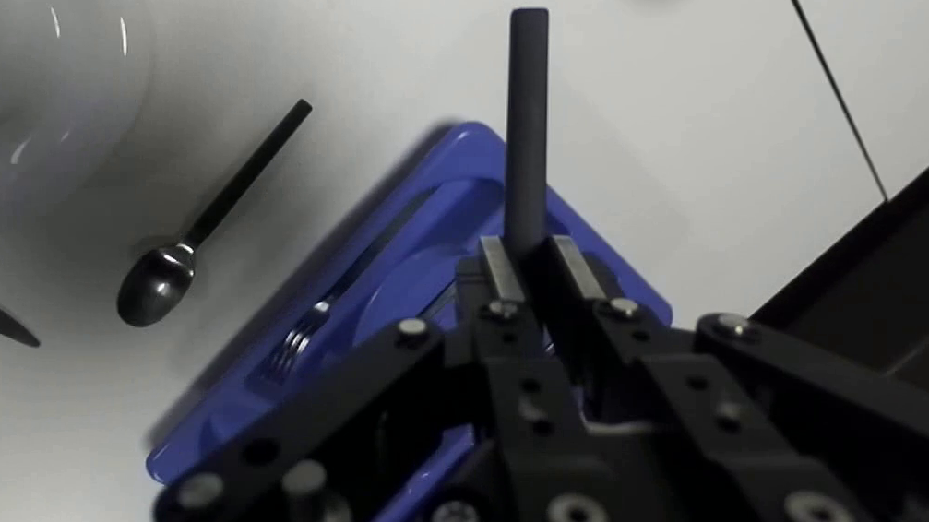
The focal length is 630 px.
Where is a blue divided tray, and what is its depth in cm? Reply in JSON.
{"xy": [475, 142], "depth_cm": 41.2}
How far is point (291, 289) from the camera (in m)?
0.474
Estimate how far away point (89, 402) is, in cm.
46.8
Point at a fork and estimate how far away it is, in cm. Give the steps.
Position in the image: (527, 125)
Edge pixels: (526, 8), (526, 257)
Span in pixels = 257 - 8 = 249 px
Physical span ≈ 6.3 cm
Depth = focal length * physical span / span in pixels = 630 * 6.3 / 249 = 15.9 cm
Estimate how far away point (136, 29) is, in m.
0.366
